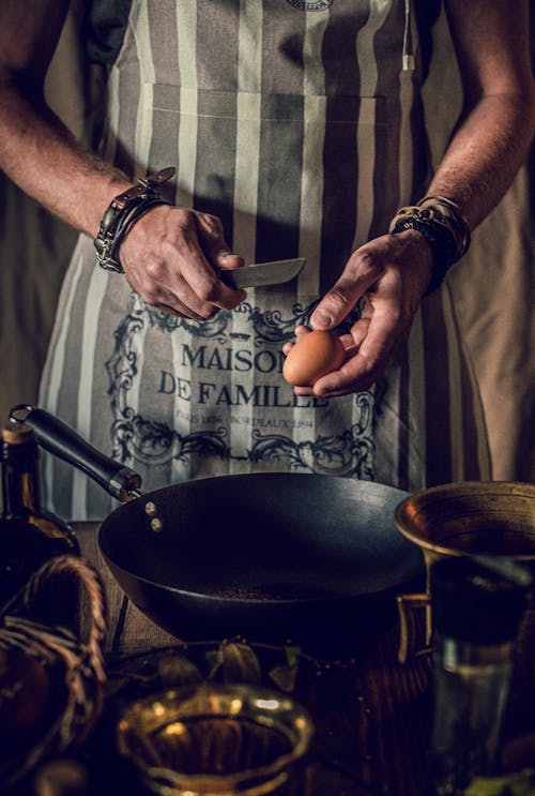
What's the range from the camera to the brown egg? (in centimeters) No need to be exact. Format: JSON
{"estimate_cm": 121}
From the camera, how far is the black frying pan? (in centimeters) No need to be exact. Format: JSON
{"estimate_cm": 115}
Can you tell how far the frying pan handle located at [78, 452] is from the camera? (in centimeters) No need to be exact. Format: JSON
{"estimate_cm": 112}
quick check: the leather bracelet located at [127, 216] or the point at [326, 664] closer to cam? Format: JSON
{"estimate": "point at [326, 664]"}
Taking depth into account, what's the distance between the leather bracelet located at [127, 216] and the frying pan handle located at [78, 452]? (in centimeters) No need to be exact. Format: JSON
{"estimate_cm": 24}
What distance is there between the black frying pan located at [248, 549] and the knife located at [262, 273]? (in centimeters) No need to be exact. Format: JSON
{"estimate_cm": 23}
camera to the point at [232, 630] distance pls
(in centimeters) No need to be exact. Format: JSON
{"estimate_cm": 96}
